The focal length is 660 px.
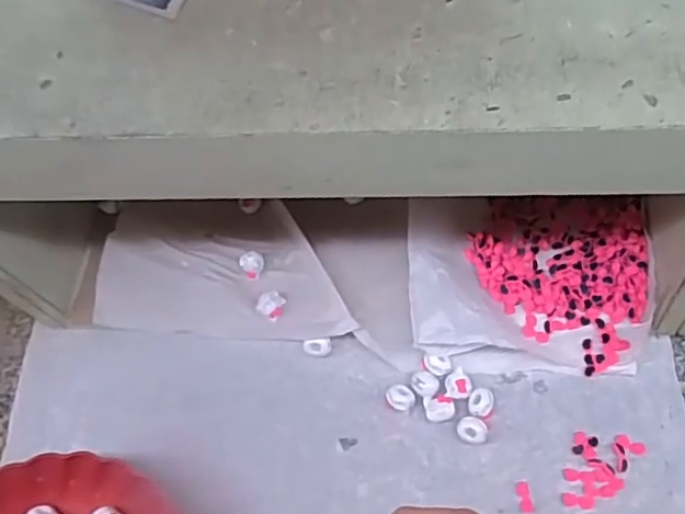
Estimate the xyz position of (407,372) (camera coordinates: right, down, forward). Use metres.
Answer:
(0.060, 0.104, 0.583)

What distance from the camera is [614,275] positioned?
562mm

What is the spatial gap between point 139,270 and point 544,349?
15.02 inches

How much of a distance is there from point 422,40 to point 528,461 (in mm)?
353

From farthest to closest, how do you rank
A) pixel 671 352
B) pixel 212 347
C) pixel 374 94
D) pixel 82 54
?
pixel 212 347 → pixel 671 352 → pixel 82 54 → pixel 374 94

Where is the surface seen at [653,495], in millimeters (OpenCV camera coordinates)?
(253, 194, 499)

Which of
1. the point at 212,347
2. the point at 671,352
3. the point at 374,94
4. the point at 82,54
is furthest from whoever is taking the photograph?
the point at 212,347

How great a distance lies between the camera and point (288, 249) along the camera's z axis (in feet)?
2.162

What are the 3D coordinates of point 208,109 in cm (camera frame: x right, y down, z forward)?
(-7.3, -8.3, 38.9)

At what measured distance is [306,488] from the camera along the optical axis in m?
0.559

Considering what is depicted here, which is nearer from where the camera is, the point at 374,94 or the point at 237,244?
the point at 374,94

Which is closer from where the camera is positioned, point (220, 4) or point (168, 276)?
point (220, 4)

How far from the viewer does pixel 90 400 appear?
63.4 centimetres

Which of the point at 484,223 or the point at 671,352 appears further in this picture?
the point at 484,223

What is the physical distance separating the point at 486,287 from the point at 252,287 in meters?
0.218

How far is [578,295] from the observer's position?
0.560 meters

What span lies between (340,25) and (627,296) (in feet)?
1.126

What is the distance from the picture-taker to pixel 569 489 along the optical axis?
51.5 centimetres

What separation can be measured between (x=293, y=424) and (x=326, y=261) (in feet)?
0.512

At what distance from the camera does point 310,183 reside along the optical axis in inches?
16.01

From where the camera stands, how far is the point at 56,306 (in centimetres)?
66.5

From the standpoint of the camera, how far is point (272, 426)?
59.3 cm

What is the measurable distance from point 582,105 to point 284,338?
0.362m
